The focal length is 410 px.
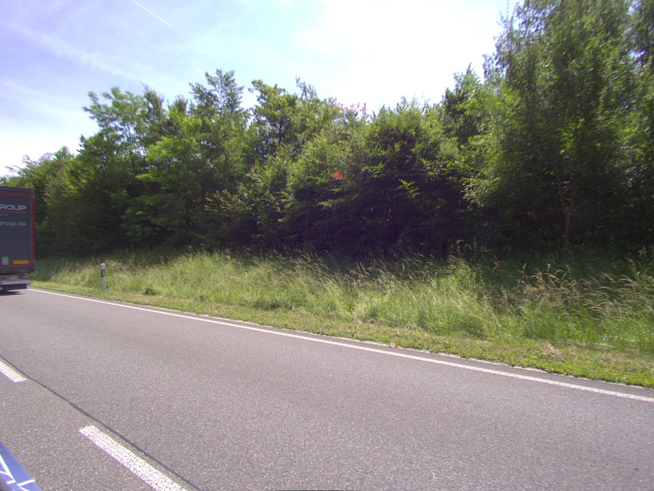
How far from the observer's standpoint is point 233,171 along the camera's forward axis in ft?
84.3

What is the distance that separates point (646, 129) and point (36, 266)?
1903 cm

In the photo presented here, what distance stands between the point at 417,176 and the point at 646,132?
613 centimetres

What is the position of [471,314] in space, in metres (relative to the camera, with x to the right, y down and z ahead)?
(2.71, 1.26, 7.72)

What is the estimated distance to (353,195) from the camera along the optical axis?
14.3 metres

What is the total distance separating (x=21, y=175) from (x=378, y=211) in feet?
156

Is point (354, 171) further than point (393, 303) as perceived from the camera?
Yes

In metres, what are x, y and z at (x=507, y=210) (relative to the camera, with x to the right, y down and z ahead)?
(5.74, -1.07, 13.15)

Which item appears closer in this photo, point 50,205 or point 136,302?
point 136,302

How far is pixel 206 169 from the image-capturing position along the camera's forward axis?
2303 centimetres

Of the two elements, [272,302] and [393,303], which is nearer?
[393,303]

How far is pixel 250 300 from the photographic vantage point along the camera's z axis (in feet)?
38.5

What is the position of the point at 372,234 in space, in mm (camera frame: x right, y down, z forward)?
(1539, -360, 13889)

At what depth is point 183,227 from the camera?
28.8 m

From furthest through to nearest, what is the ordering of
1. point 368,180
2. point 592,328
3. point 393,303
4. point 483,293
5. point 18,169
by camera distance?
point 18,169, point 368,180, point 483,293, point 393,303, point 592,328

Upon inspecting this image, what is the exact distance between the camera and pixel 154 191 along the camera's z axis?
28.8 m

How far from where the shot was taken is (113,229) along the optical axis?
3212 centimetres

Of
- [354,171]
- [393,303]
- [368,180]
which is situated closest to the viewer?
[393,303]

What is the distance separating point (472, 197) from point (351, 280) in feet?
15.4

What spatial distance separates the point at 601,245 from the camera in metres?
11.2

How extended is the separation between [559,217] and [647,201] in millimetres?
2839

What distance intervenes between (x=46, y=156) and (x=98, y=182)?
83.3 ft

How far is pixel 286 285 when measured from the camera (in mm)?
12261
